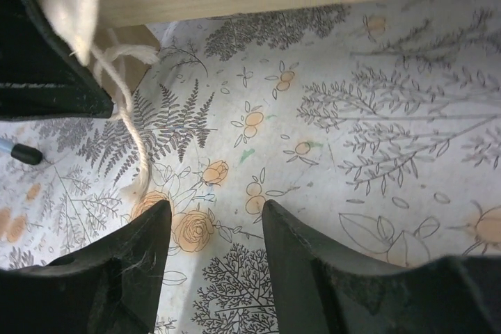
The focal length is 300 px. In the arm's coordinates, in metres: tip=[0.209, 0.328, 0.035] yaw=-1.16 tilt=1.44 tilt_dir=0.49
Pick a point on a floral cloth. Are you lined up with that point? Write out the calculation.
Floral cloth: at (325, 109)
Spot straight below the gripper: (240, 225)
Offset right in the picture ~ 0.059 m
Offset up in the picture ~ 0.060 m
Picture right, in the arm's axes = (cos(yaw), sin(yaw)) = (cos(-1.16), sin(-1.16)) = (0.399, -0.917)
Picture up, in the arm's axes = (-sin(yaw), cos(yaw)) = (0.917, 0.399)
Move = offset right * picture right + offset up * picture up = 0.059 * (0.399, -0.917) + 0.060 * (0.917, 0.399) = (0.079, -0.030) m
New position = tip + move = (0.209, 0.328) + (0.079, -0.030) = (0.288, 0.298) m
Length of the move = sqrt(0.079**2 + (-0.030)**2) = 0.085 m
Lined up (within 0.02 m)? 0.085 >= 0.02, so no
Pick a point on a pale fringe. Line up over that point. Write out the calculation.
Pale fringe: at (143, 52)
Spot straight below the gripper: (240, 225)
Offset right in the picture ~ -0.047 m
Offset up in the picture ~ 0.123 m
Picture right, in the arm's axes = (cos(yaw), sin(yaw)) = (cos(-1.16), sin(-1.16)) = (0.399, -0.917)
Picture up, in the arm's axes = (-sin(yaw), cos(yaw)) = (0.917, 0.399)
Move = offset right * picture right + offset up * picture up = -0.047 * (0.399, -0.917) + 0.123 * (0.917, 0.399) = (0.094, 0.092) m
New position = tip + move = (0.209, 0.328) + (0.094, 0.092) = (0.303, 0.420) m
Length of the move = sqrt(0.094**2 + 0.092**2) = 0.132 m
Lined up before moving (within 0.02 m)? 0.132 >= 0.02, so no
